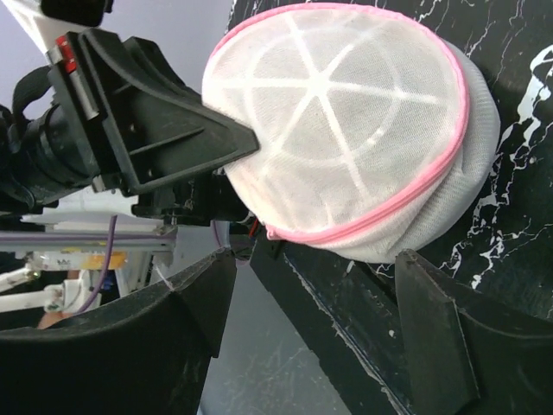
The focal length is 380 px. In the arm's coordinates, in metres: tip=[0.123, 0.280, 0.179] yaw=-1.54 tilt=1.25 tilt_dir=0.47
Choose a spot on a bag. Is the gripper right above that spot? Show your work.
Bag: at (346, 130)
Where the gripper would land: (510, 261)
Gap right in the picture ≈ -0.022 m
Gap up in the picture ≈ 0.069 m
Picture right, in the arm's axes = (cos(yaw), sin(yaw)) = (cos(-1.54), sin(-1.54)) = (0.031, -1.000)
Picture up, in the arm's axes = (-sin(yaw), cos(yaw)) = (1.000, 0.031)
Move = gap right × picture right + gap up × picture up = -0.022 × (0.031, -1.000) + 0.069 × (1.000, 0.031) = (0.068, 0.024) m
New position = tip + move = (0.123, 0.280) + (0.068, 0.024) = (0.191, 0.304) m
Length of the move = √(0.068² + 0.024²) = 0.072 m
Lined up (within 0.02 m)? 0.072 ≥ 0.02, so no
